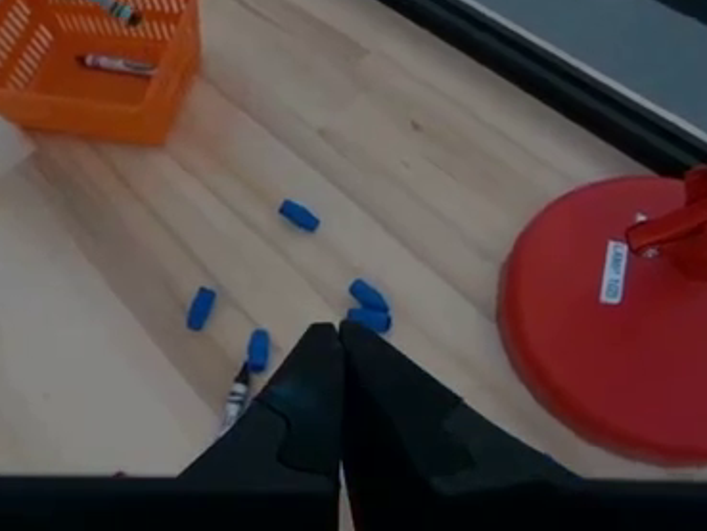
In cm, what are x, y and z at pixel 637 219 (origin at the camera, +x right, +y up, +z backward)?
(14.3, 2.4, -33.9)

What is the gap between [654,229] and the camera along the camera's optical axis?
285 millimetres

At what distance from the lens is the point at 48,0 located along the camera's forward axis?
0.436 meters

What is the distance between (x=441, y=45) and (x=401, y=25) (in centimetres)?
3.3

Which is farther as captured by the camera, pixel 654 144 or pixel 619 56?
pixel 619 56

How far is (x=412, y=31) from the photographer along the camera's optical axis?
0.438 meters

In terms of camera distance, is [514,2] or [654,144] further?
[514,2]

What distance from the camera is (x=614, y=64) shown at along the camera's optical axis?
1500mm

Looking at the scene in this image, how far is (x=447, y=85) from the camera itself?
416mm

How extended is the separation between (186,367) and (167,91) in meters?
0.181

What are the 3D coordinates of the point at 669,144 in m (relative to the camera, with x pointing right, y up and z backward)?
(0.175, 0.068, -0.371)

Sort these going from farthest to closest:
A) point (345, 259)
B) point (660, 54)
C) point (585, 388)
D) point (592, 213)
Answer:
point (660, 54), point (345, 259), point (592, 213), point (585, 388)

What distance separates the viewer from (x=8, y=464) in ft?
1.082

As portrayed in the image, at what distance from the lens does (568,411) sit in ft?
1.031

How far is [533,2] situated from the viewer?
62.95 inches

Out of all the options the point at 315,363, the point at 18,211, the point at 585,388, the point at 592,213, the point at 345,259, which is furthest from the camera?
the point at 18,211

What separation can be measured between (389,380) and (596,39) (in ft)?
5.425

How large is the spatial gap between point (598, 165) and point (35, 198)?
0.360 meters

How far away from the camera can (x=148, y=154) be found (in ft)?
1.346

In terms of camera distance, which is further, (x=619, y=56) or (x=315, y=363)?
(x=619, y=56)

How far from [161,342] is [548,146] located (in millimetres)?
259

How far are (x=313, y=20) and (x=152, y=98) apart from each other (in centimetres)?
14.2

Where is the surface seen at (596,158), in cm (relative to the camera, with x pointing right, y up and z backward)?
(14.2, 6.4, -38.7)
